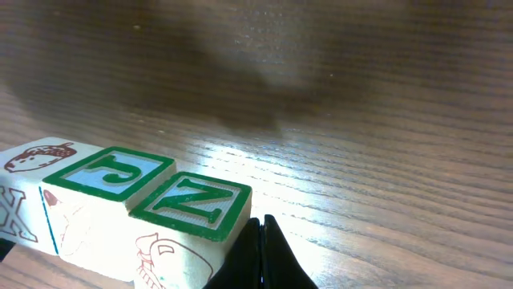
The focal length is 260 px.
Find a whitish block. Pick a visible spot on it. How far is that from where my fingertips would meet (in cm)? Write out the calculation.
Where the fingertips would meet: pixel (253, 239), depth: about 9.5 cm
Whitish block: pixel (191, 217), depth: about 8.2 cm
Ahead = object depth - fingertip depth = 8.2 - 9.5 = -1.3 cm
Right of the fingertips: about -2.0 cm
Down from the fingertips: about -1.2 cm
Straight-line distance = sqrt(ahead^2 + right^2 + down^2) = sqrt((-1.3)^2 + (-2.0)^2 + (-1.2)^2) = 2.7 cm
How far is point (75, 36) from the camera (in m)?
0.145
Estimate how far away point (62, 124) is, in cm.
16.0
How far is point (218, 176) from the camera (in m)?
0.150
